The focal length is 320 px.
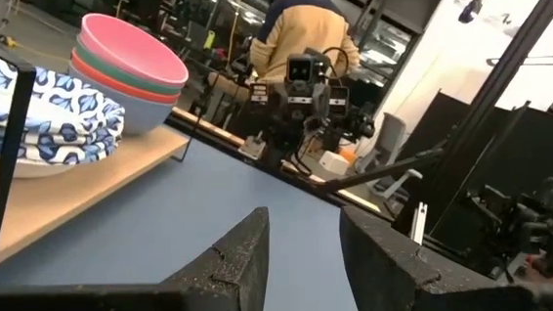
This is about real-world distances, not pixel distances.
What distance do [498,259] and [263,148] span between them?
0.679 m

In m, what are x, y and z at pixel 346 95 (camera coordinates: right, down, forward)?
(0.140, -0.120, 0.640)

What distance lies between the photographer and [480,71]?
4781 mm

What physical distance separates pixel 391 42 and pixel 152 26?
137.12 inches

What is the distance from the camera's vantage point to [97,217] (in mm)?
361

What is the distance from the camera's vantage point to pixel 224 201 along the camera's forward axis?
0.545 meters

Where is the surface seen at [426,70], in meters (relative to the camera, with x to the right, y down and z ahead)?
(2.311, -1.301, 4.907)

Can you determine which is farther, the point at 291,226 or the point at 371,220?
the point at 291,226

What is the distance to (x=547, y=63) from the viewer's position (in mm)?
3793

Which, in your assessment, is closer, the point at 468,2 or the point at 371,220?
the point at 371,220

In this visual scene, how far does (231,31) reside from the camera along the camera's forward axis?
411.1cm

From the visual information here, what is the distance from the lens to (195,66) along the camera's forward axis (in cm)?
421.9

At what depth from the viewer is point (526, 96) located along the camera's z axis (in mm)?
3897

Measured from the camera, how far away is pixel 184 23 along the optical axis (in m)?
4.172

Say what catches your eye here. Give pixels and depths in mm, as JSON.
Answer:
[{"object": "table", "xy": [217, 217], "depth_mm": 486}]

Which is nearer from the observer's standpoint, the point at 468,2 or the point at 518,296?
the point at 518,296

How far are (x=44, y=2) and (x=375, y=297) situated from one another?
5935mm

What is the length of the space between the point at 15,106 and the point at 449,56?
5629 millimetres
